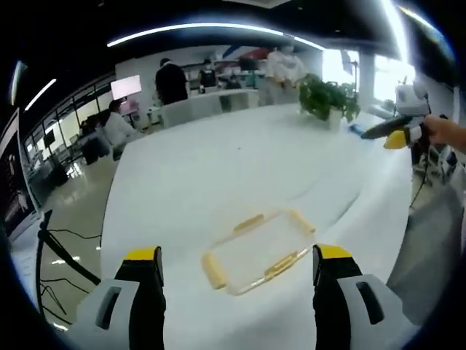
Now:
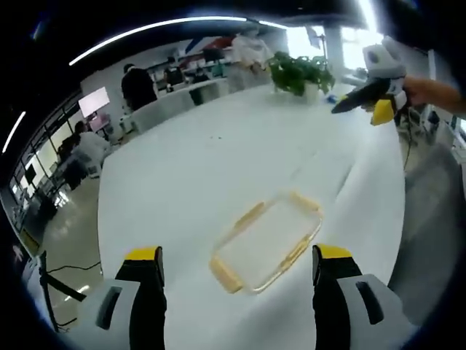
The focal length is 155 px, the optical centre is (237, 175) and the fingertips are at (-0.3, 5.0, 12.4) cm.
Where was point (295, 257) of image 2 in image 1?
[281, 270]
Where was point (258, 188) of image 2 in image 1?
[262, 201]
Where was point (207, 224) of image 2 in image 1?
[209, 224]
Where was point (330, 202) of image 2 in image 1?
[328, 226]
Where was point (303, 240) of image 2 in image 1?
[292, 256]
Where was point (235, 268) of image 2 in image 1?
[224, 267]
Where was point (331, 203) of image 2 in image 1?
[329, 227]
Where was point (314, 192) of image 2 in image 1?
[314, 214]
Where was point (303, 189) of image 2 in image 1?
[304, 210]
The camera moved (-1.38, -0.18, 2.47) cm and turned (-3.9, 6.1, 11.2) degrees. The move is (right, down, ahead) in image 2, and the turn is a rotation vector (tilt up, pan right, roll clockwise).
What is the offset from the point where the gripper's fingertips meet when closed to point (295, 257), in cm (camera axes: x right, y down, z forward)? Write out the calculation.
Same point in image 1: (281, 270)
Lens distortion: significant, but it mostly cancels in the depth
Without the rotation = (281, 270) rotated by (3.9, -6.1, -11.2) degrees = (278, 246)
Disparity in x = 278 - 295 = -17 px
Pixels from centre = 278 - 237 = 41 px
Depth = (focal length · move right - pixels from centre · move ahead) / disparity = (155 · (-1.38) - 41 · 2.47) / (-17) = (-213.9 - 101.27) / (-17) = -315.17 / (-17) = 18.5 cm
Right of the camera ≈ 8.2 cm
Down from the camera ≈ 11.5 cm
From the fingertips = (right, down, depth) - fingertips = (8.2, 11.5, 18.5) - (-0.3, 5.0, 12.4) = (8.5, 6.5, 6.1) cm
If I closed now, would that point be between the fingertips? no
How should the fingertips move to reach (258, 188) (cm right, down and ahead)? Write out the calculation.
Same point in image 1: (262, 201)
Lens distortion: small
Without the rotation = (262, 201) rotated by (3.9, -6.1, -11.2) degrees = (249, 186)
Disparity in x = 249 - 258 = -9 px, too small to triangulate
Estimated depth ≈ 32.1 cm
Right of the camera = (x - centre x) · depth / focal length = (258 - 237) · 32.1 / 155 = 4.3 cm
Down from the camera = (y - centre y) · depth / focal length = (188 - 175) · 32.1 / 155 = 2.7 cm
From the fingertips = (right, down, depth) - fingertips = (4.3, 2.7, 32.1) - (-0.3, 5.0, 12.4) = (4.6, -2.3, 19.7) cm
If I closed now, would that point be between the fingertips? no
